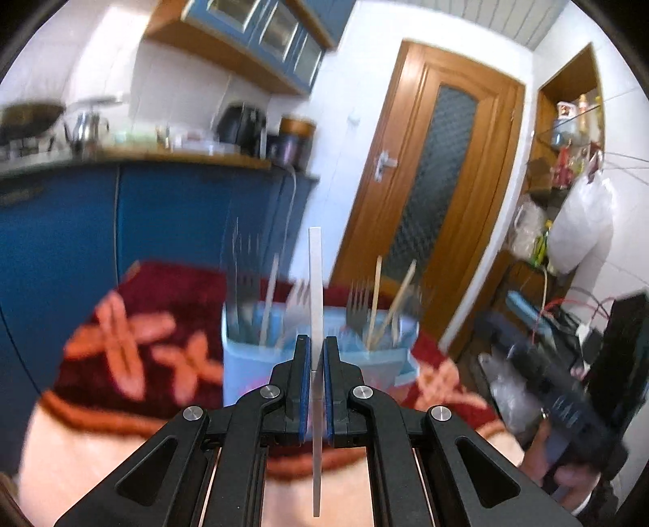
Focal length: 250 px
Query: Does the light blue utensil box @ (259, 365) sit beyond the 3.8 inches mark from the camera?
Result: Yep
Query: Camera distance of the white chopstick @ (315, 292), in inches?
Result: 5.6 inches, roughly.
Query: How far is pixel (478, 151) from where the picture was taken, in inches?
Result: Roughly 43.5 inches.
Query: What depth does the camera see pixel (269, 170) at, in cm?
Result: About 102.0 centimeters from the camera.
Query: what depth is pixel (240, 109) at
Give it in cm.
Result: It's 94.5 centimeters away.
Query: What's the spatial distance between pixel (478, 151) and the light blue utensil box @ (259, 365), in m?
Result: ~1.562 meters
